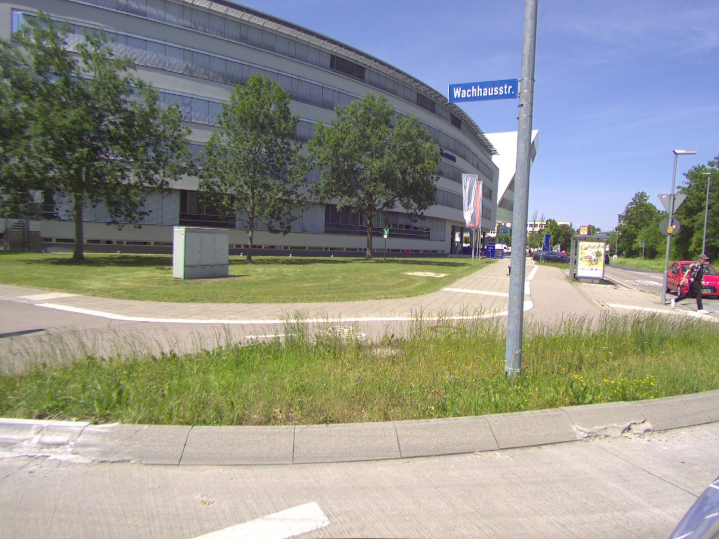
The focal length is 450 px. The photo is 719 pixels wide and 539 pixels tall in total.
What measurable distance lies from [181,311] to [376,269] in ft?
41.3

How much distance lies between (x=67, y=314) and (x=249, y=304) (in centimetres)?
344

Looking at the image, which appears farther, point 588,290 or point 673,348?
point 588,290

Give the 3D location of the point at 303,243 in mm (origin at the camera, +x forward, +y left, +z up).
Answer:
(39441, 4910, 2253)

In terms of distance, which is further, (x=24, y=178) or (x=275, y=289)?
(x=24, y=178)

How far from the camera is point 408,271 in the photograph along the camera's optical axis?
21.1 m

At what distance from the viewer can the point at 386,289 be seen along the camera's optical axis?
526 inches

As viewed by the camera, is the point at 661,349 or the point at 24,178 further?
the point at 24,178

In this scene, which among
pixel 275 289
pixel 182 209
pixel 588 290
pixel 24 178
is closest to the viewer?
pixel 275 289

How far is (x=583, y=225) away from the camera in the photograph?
27439mm

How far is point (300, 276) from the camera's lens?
16.6 meters

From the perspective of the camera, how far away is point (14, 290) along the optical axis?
11.4 meters

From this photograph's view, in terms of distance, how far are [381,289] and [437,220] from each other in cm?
4229

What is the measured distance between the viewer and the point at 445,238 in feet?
185

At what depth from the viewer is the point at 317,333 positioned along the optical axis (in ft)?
23.5

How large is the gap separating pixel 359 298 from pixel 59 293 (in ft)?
24.2

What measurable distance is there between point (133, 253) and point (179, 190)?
231 inches

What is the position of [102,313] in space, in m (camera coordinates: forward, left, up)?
(8.66, 4.94, -0.82)

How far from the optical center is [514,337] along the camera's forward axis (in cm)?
731

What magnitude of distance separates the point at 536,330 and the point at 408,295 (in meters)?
5.26

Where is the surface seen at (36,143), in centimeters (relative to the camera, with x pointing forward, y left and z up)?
(1856, 1334, 501)

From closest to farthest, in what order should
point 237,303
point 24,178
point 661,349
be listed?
point 661,349 < point 237,303 < point 24,178

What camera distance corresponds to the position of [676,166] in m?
14.7
